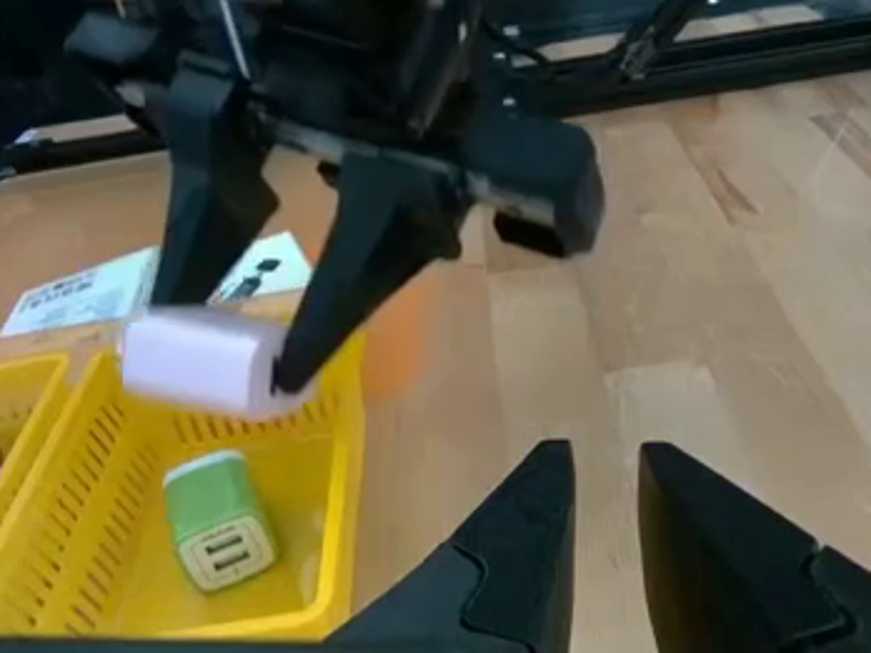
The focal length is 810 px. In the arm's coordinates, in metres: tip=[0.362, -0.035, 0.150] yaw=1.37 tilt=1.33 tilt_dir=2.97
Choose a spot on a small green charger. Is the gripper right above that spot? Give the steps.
Small green charger: at (226, 544)
Where the gripper would land: below the picture
Offset right in the picture: about -0.132 m
Offset up in the picture: about 0.114 m
Picture right, in the arm's axes = (cos(yaw), sin(yaw)) = (cos(1.37), sin(1.37)) = (0.199, 0.980)
Picture up, in the arm's axes = (-sin(yaw), cos(yaw)) = (-0.980, 0.199)
Move = offset right * picture right + offset up * picture up = -0.132 * (0.199, 0.980) + 0.114 * (-0.980, 0.199) = (-0.138, -0.107) m
Goal = tip + move = (0.362, -0.035) + (-0.138, -0.107) = (0.224, -0.142) m
Length of the move = sqrt((-0.138)^2 + (-0.107)^2) = 0.175 m
Lined up (within 0.02 m)? 0.175 >= 0.02, so no
